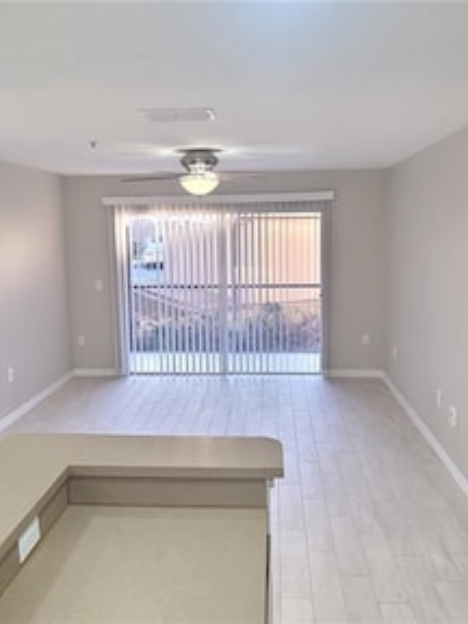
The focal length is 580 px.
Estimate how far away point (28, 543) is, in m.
1.487
